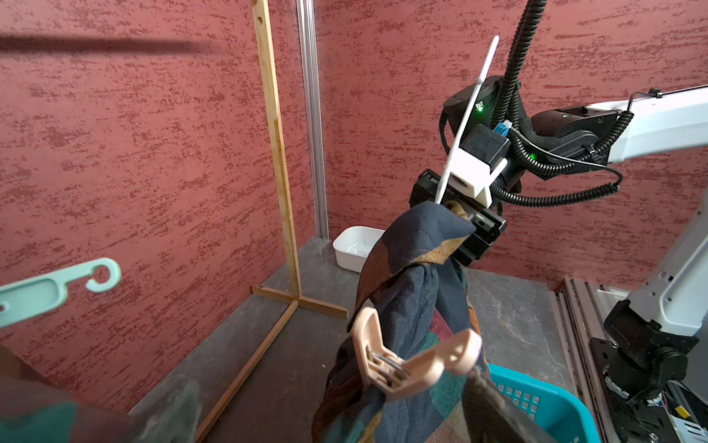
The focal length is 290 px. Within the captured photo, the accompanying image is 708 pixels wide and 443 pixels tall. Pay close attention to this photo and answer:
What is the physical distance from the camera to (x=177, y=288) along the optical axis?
0.54 metres

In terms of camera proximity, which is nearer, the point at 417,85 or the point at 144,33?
the point at 144,33

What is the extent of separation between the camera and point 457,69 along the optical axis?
72.6 centimetres

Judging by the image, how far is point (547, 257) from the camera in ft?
2.65

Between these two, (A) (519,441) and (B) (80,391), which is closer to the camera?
(A) (519,441)

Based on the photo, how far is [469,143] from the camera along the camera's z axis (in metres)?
0.25

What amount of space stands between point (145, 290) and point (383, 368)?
20.83 inches

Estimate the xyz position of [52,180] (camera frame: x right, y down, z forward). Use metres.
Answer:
(-0.400, -0.050, 0.348)

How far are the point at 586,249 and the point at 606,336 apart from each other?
0.21 metres

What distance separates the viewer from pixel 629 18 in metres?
0.59

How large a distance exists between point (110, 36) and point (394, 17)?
1.994ft

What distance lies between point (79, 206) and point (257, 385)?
0.40m

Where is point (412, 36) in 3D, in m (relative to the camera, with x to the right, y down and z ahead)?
(0.141, -0.428, 0.736)

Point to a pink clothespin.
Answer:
(421,374)

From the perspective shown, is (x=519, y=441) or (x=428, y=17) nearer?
(x=519, y=441)

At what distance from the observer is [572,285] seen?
0.79 m

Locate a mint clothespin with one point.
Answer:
(27, 296)

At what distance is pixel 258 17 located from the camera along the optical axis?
1.483ft

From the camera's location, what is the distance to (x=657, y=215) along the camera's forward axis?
687 mm
